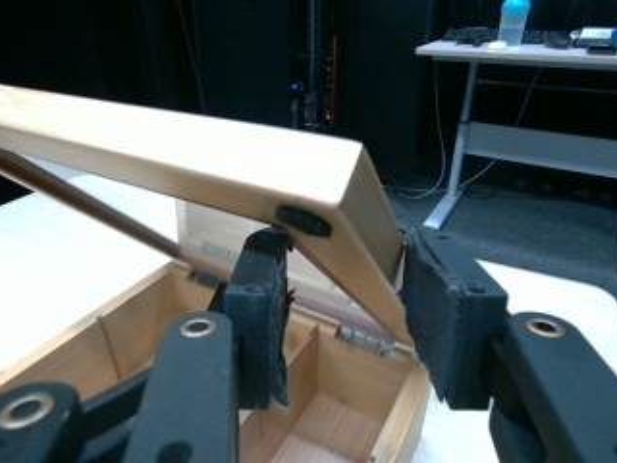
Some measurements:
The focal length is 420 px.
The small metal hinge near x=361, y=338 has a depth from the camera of 27 cm.
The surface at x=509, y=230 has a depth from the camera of 174 cm.
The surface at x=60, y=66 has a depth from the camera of 136 cm.
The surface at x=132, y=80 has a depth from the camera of 158 cm.
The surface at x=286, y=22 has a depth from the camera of 156 cm.
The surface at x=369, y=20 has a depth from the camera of 181 cm.
